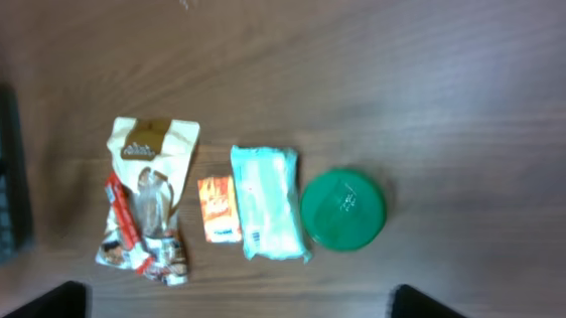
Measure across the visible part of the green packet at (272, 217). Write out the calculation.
True span ≈ 12.5 cm
Opposite edges: (262, 147), (278, 259)
Span in the image = √((278 - 262)² + (259 - 147)²) = 113 px
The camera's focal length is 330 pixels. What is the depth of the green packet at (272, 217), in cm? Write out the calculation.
Depth = focal length · true span / span in the image = 330 · 12.5 / 113 = 36.5 cm
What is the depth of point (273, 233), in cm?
35.5
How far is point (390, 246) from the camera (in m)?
0.31
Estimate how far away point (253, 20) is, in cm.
36.3
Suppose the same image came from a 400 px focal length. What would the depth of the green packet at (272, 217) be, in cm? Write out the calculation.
Depth = focal length · true span / span in the image = 400 · 12.5 / 113 = 44.2 cm
